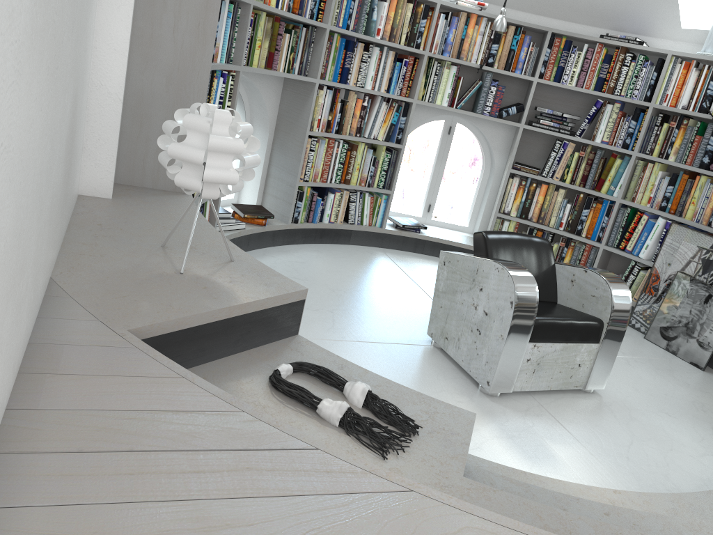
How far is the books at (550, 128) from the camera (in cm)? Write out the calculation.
Edge pixels: (527, 122), (573, 133)
Actual size ≈ 40.2 cm
Size in the image = √((573 − 527)² + (133 − 122)²) = 47 px
Focal length ≈ 620 px
Depth = focal length × actual size / size in the image = 620 × 40.2 / 47 = 530.3 cm
